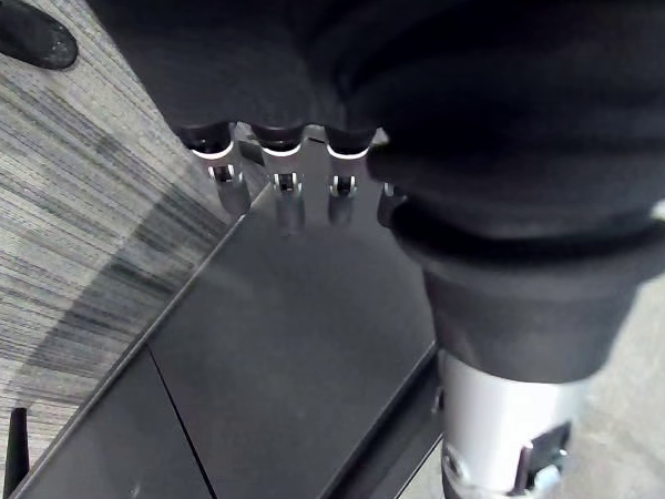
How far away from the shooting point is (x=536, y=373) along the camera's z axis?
2.20 inches

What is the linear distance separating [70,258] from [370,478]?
22.95 inches

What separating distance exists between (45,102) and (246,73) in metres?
0.58

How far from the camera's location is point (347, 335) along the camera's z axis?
0.30 m

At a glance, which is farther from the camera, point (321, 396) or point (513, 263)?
point (321, 396)

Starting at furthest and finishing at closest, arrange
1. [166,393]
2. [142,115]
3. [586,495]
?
[142,115] > [166,393] > [586,495]

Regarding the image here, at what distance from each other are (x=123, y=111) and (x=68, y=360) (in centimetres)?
46.2

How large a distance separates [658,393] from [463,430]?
200 mm

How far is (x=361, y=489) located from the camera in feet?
0.76

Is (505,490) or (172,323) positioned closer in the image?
(505,490)

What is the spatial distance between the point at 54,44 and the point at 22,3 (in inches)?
1.95

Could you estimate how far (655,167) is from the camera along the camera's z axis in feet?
0.13

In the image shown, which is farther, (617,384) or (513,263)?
(617,384)

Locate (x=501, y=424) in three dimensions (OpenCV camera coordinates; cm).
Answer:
(3.2, 3.3, 6.1)

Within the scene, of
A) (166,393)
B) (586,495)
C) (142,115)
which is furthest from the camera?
(142,115)

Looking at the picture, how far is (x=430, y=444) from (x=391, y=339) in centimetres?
7.9

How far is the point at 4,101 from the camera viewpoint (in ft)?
1.45

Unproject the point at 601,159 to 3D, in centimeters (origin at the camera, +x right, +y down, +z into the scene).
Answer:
(3.2, -1.1, 4.0)

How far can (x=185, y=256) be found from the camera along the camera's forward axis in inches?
26.30

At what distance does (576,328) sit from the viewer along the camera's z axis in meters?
0.05

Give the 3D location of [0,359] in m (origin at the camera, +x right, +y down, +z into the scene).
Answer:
(-0.554, 0.184, 0.546)

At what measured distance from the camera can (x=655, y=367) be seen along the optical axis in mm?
189

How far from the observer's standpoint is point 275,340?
332mm
